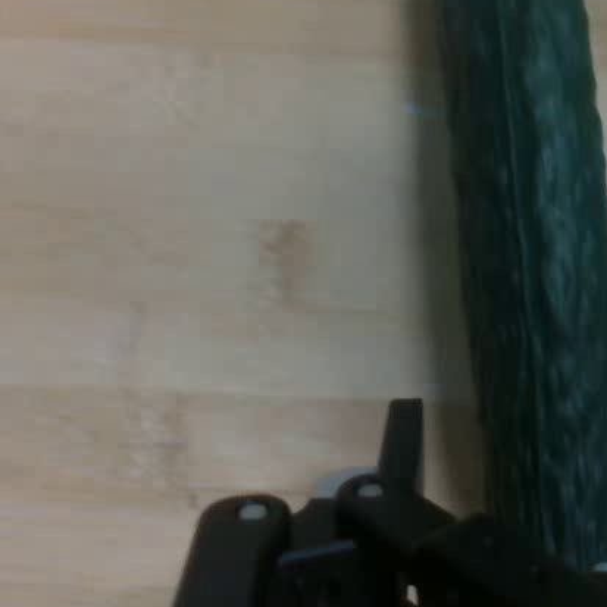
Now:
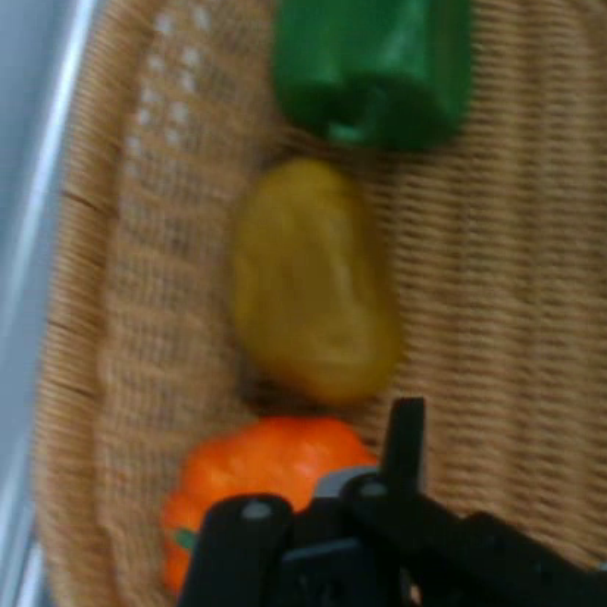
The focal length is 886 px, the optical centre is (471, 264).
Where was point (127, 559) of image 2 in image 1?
out of view
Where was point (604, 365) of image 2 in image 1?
out of view
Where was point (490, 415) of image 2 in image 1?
out of view
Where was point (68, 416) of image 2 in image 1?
out of view
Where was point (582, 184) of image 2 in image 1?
out of view
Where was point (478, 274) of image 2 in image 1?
out of view
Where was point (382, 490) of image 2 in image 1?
on the gripper
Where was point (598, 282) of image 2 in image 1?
out of view
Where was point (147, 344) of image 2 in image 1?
out of view
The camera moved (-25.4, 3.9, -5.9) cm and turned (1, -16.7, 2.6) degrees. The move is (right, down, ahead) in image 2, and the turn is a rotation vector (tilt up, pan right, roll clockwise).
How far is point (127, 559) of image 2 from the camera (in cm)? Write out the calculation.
Match in image 1: out of view, so can't triangulate
Depth ≈ 32.1 cm
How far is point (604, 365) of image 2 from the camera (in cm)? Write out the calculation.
Match in image 1: out of view, so can't triangulate
Depth ≈ 33.6 cm
